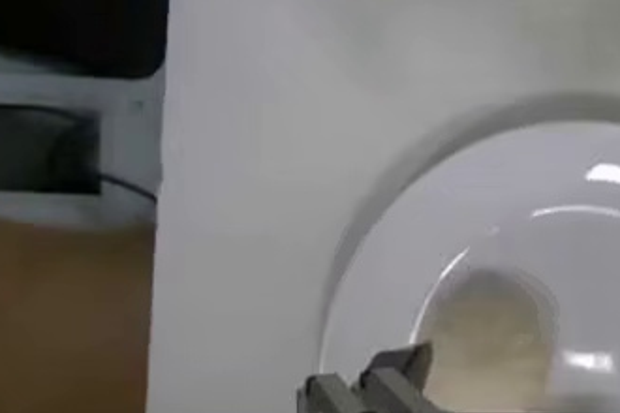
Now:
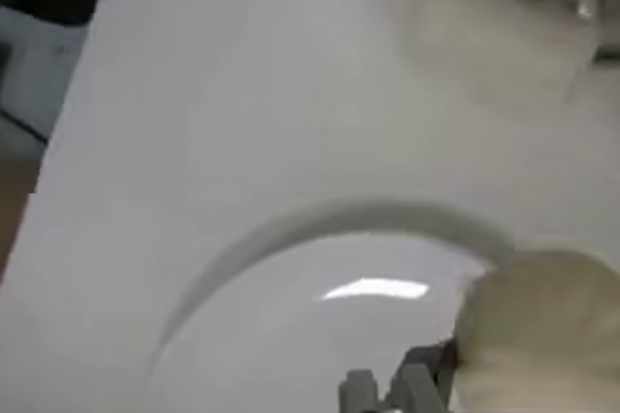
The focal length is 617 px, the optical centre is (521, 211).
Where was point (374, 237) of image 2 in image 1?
[523, 134]
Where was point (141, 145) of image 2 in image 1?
[251, 104]
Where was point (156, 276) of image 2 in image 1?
[304, 240]
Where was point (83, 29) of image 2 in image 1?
[158, 75]
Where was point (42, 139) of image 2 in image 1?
[150, 196]
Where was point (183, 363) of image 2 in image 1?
[357, 321]
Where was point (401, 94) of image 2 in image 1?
out of view
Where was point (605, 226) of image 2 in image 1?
out of view
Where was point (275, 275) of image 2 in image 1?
[428, 201]
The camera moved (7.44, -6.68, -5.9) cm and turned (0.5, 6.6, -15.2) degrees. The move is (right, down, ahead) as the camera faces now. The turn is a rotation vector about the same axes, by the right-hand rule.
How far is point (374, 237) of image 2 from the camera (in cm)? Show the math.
Match in image 1: (523, 134)
Lens distortion: small
With the camera's turn undone = (523, 134) rotated by (-0.5, -6.6, 15.2) degrees = (472, 133)
Shift in y = 133 - 237 = -104 px
Pixels from centre = 133 - 211 = -78 px
Depth = (focal length * move down - pixels from centre * move ahead) / shift = (617 * (-6.68) - (-78) * (-5.9)) / (-104) = (-4121.56 - 460.2) / (-104) = -4581.76 / (-104) = 44.1 cm
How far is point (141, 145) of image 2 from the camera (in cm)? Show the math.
Match in image 1: (251, 104)
Lens distortion: small
With the camera's turn undone = (251, 104) rotated by (-0.5, -6.6, 15.2) degrees = (203, 23)
Shift in y = 23 - 145 = -122 px
Pixels from centre = 23 - 211 = -188 px
Depth = (focal length * move down - pixels from centre * move ahead) / shift = (617 * (-6.68) - (-188) * (-5.9)) / (-122) = (-4121.56 - 1109.2) / (-122) = -5230.76 / (-122) = 42.9 cm
